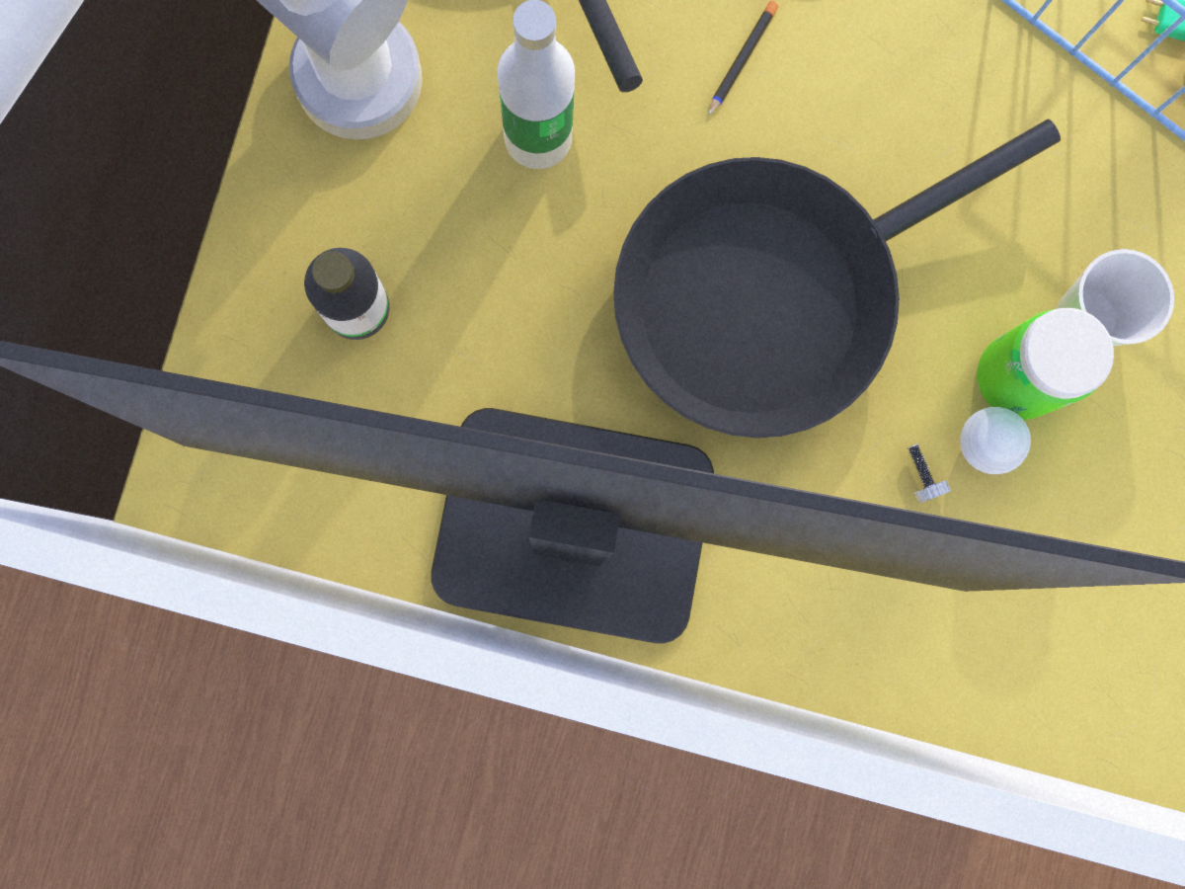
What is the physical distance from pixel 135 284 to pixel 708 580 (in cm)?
86.0

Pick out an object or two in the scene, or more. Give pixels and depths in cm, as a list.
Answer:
- bolt [926,477]: 111.4 cm
- bottle [536,89]: 99.9 cm

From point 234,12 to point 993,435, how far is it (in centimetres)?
111.9

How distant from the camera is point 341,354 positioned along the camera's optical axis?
1.13 metres

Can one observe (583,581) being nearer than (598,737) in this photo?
Yes

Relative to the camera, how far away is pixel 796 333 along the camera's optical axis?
1.14 meters

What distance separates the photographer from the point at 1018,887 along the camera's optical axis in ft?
6.03

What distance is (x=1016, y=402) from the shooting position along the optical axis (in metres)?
1.09

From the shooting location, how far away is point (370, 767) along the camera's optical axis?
183.2cm

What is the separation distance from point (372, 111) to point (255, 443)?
406mm

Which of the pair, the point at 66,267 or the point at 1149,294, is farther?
the point at 66,267

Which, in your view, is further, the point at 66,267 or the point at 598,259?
the point at 66,267

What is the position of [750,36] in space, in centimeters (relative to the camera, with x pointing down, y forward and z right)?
(-36.2, 117.0, 14.0)

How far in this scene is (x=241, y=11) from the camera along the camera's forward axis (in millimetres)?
1696

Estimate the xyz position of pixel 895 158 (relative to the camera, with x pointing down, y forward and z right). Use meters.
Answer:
(-0.253, 1.167, 0.268)

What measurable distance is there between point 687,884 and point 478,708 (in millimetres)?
378

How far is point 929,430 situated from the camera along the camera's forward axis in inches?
44.81

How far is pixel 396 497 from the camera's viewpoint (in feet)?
3.67
